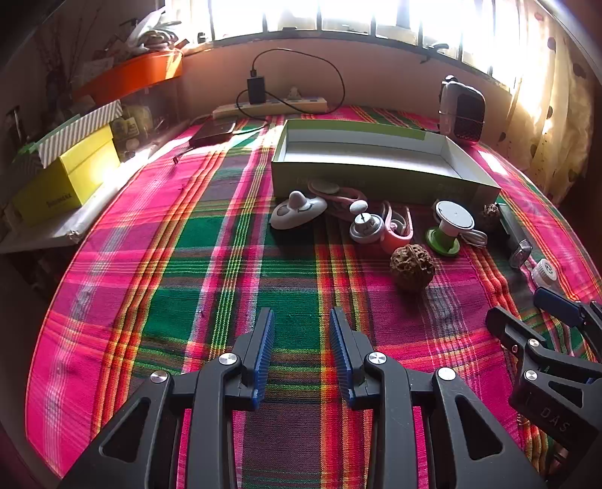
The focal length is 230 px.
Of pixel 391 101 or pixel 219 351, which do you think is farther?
pixel 391 101

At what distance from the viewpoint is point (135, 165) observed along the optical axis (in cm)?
31.0

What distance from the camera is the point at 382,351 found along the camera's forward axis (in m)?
0.112

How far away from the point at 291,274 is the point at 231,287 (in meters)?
0.039

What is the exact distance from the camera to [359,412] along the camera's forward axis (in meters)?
0.091

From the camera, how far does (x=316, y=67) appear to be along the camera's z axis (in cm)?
44.7

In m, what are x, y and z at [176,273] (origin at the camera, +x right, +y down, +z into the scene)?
(-0.090, 0.013, 0.150)

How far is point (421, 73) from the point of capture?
0.422m

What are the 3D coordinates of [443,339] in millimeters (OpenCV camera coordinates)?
(85, 50, 114)

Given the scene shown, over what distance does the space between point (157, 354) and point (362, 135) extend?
1.094ft

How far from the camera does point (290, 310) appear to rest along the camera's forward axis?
13.2 centimetres

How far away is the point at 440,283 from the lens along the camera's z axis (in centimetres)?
14.0

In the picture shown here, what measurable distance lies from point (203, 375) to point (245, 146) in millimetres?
312

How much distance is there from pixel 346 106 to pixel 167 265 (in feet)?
1.866

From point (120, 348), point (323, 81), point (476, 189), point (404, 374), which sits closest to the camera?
point (404, 374)

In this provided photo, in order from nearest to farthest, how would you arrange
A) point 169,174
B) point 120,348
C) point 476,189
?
point 120,348
point 476,189
point 169,174

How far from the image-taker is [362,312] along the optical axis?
12.9 centimetres

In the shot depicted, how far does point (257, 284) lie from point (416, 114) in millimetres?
663

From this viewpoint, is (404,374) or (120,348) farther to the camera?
(120,348)

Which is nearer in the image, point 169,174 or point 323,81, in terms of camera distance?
point 169,174

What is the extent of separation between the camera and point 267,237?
0.173 metres

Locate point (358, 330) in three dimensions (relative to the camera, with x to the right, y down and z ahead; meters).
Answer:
(0.032, 0.042, 0.122)

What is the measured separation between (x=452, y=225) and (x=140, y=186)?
0.348 metres
